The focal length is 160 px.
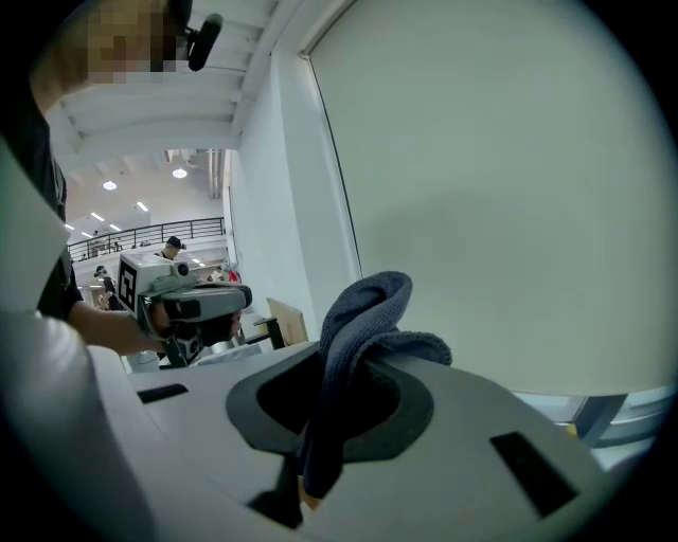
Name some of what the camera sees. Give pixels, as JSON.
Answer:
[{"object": "cloth", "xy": [366, 309]}]

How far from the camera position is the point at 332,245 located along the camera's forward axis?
588mm

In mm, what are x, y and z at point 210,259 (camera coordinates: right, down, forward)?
(-5693, -200, 5928)

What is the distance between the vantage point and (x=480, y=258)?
0.31 meters

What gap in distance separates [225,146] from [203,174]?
6.43 m

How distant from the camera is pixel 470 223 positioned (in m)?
0.32

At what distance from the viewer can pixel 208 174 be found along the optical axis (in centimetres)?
523.5

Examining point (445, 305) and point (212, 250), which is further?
point (212, 250)

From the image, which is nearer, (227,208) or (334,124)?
(334,124)

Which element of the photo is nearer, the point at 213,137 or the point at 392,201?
the point at 392,201

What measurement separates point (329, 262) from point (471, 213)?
1.500 ft

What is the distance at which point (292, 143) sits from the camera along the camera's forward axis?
0.53m

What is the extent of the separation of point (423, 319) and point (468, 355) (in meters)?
0.17

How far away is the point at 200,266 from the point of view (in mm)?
5645

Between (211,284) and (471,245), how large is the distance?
0.53m

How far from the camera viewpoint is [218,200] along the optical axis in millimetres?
6046

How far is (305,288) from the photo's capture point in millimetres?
529

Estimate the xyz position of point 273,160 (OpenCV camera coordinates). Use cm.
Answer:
(-29.3, -46.9, 61.3)
